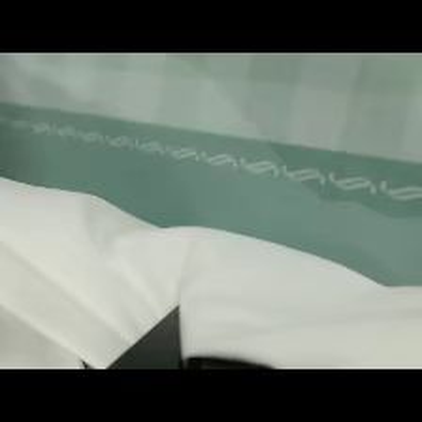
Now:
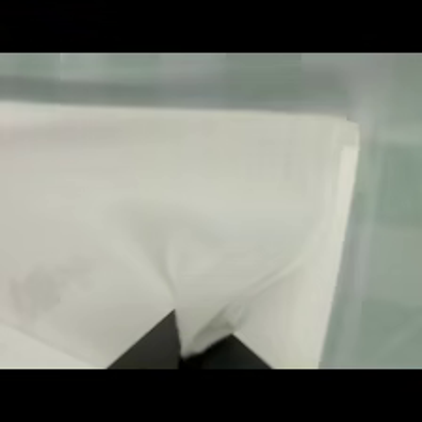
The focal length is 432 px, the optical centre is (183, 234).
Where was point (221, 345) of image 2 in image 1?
on the gripper
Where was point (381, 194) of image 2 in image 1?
out of view
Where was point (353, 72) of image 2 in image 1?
out of view
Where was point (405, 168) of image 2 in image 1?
out of view
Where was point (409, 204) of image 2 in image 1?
out of view
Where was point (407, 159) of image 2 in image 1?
out of view
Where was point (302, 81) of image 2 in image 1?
out of view
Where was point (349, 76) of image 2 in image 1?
out of view
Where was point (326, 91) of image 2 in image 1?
out of view
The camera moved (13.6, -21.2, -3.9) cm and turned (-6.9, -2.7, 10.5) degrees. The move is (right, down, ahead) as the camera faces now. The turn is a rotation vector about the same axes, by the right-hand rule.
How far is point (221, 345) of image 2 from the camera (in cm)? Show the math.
Same point in image 1: it moves with the camera, so can't triangulate
Depth ≈ 14.8 cm
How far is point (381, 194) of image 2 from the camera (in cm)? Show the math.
Same point in image 1: out of view, so can't triangulate
Depth ≈ 21.6 cm
